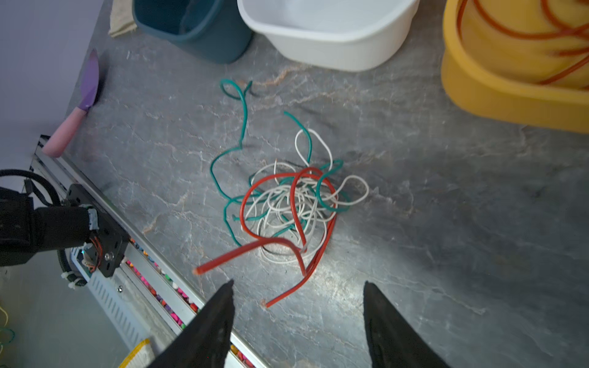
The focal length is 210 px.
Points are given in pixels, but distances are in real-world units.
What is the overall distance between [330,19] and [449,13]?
0.134 m

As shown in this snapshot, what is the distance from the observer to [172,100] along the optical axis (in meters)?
0.316

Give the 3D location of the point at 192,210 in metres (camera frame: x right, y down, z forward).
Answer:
(-0.140, 0.042, 0.275)

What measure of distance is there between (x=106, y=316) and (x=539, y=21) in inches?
23.44

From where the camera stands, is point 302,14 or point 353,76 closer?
point 353,76

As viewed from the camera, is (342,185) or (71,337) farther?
(71,337)

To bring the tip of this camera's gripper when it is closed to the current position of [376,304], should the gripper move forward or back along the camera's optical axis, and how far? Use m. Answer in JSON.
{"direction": "back", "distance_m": 0.018}

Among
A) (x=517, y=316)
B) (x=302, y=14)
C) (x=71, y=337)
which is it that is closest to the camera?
(x=517, y=316)

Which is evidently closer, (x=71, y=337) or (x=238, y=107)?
(x=238, y=107)

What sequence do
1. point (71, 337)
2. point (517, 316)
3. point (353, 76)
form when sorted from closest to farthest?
point (517, 316) < point (353, 76) < point (71, 337)

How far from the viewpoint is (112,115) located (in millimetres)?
379

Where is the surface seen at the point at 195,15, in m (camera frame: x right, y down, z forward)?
(-0.152, -0.225, 0.307)

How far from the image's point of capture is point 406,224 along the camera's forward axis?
0.177 metres

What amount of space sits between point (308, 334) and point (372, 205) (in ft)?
0.433

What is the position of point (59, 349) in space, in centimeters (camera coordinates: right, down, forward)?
(-41.2, 28.1, 35.8)

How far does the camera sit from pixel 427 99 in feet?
0.592

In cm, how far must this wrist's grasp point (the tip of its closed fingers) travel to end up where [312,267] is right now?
10.6

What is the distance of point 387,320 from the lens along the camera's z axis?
69 mm

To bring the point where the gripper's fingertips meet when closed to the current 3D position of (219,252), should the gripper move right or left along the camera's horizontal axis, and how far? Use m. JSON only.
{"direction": "left", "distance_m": 0.095}

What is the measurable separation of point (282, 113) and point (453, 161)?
170mm

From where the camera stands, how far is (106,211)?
0.351 metres

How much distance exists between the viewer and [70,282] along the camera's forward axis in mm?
357

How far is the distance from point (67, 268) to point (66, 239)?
0.117 meters

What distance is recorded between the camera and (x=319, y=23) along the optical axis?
227mm

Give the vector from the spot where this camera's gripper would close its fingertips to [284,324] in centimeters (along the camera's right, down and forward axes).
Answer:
(-1.3, 9.1, 11.6)

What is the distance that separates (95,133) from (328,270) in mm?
489

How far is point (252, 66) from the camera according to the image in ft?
0.858
